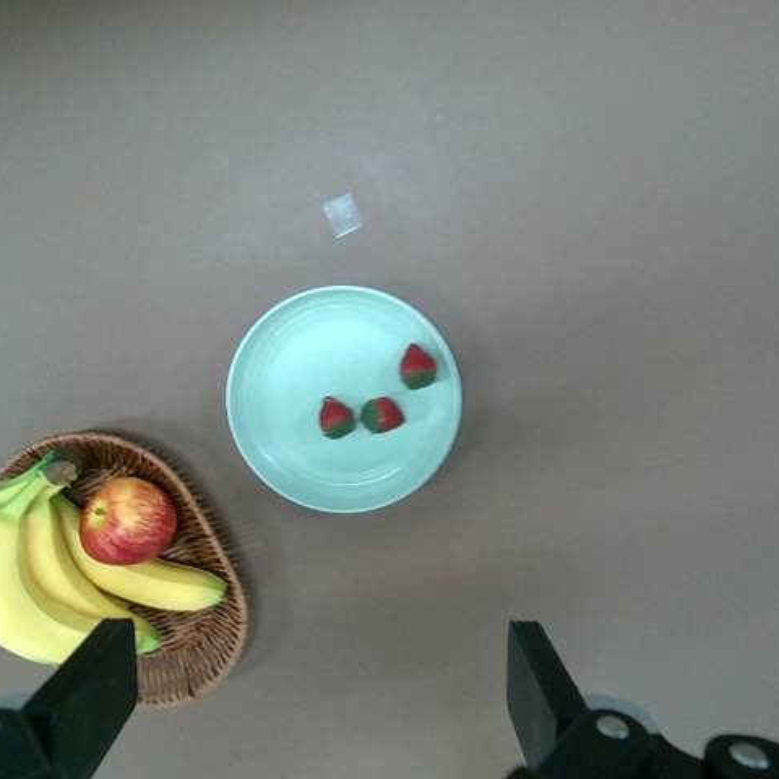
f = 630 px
gripper advance to level with the red strawberry seen at (382, 414): 366 millimeters.
the red apple seen at (129, 520) along-axis offset from fingertips: 340 millimeters.
depth at the pale mint-green plate seen at (335, 341): 544 millimeters.
Aim at the red strawberry seen at (382, 414) image vertical direction: Up.
depth reading for the banana seen at (166, 585): 550 millimeters.
sideways alignment to the red apple seen at (129, 520): 181 millimeters left.
left or right from the fingertips to the banana seen at (166, 585): Left.
